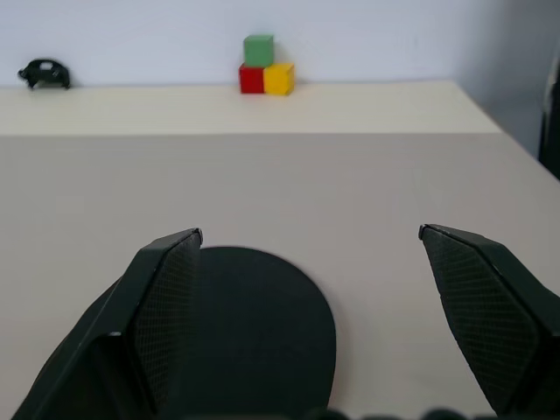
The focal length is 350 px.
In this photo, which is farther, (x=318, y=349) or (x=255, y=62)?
(x=255, y=62)

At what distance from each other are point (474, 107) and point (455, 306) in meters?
0.564

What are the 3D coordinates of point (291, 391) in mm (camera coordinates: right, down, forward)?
(9, 97, 184)

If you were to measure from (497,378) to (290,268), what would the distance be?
0.620 ft

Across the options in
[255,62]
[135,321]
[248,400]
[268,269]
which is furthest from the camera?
[255,62]

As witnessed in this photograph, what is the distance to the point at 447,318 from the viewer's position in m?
0.089

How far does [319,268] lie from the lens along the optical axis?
0.271m

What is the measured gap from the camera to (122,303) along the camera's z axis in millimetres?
63

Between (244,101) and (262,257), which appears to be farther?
(244,101)

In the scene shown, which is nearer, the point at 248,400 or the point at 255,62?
the point at 248,400

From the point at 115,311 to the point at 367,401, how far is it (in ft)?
0.559

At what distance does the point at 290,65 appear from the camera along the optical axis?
585mm

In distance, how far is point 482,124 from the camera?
0.494 meters

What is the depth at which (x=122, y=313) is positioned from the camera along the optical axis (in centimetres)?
6.1

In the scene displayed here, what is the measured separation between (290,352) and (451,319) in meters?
0.132

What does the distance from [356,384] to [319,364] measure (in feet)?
0.079

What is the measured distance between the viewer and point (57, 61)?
2.141 feet

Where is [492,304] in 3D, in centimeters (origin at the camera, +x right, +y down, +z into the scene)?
(4.4, 2.0, 7.0)

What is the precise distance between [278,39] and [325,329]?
53.4 centimetres

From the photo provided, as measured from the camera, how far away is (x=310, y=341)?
0.675 ft

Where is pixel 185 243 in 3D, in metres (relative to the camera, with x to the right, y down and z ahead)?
(-0.023, 0.009, 0.089)

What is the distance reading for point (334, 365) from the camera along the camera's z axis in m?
0.193

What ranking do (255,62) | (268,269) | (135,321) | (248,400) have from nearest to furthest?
(135,321) → (248,400) → (268,269) → (255,62)
